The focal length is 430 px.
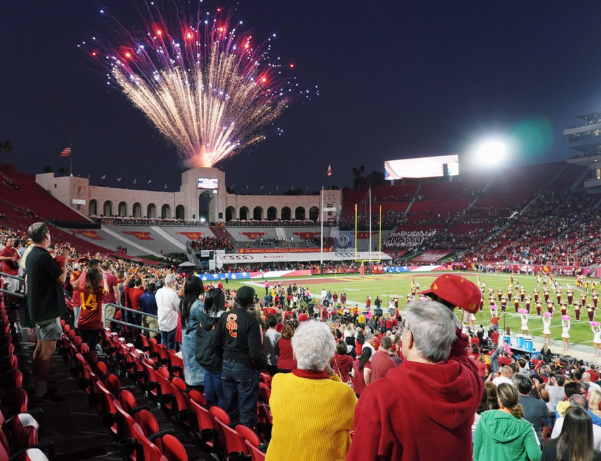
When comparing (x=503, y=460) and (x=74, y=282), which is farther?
(x=74, y=282)

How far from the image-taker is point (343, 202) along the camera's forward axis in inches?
3127

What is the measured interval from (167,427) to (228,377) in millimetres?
1224

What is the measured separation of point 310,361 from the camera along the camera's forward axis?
8.44 ft

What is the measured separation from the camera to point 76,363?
19.2ft

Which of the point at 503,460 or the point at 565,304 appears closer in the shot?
the point at 503,460

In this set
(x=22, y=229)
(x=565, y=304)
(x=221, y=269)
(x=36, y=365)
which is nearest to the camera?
(x=36, y=365)

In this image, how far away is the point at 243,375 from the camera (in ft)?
14.2

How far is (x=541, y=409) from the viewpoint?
4.81 metres

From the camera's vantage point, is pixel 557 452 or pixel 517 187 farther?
pixel 517 187

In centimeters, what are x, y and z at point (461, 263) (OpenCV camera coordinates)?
(1975, 407, 5306)

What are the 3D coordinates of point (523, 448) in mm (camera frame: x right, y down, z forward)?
(1666, 1624, 3234)

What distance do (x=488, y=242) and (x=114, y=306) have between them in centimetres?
5900

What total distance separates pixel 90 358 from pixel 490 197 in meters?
73.9

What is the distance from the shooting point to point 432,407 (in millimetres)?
1823

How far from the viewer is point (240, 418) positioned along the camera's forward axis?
173 inches

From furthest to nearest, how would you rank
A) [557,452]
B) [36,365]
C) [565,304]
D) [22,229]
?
[22,229]
[565,304]
[36,365]
[557,452]

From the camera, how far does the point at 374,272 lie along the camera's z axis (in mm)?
51625

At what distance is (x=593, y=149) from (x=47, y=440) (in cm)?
7315

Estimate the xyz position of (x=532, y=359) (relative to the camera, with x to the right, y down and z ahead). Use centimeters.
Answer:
(713, 397, 1330)

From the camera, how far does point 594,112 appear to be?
202 feet

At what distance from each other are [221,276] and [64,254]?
3839cm

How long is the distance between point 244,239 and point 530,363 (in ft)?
182
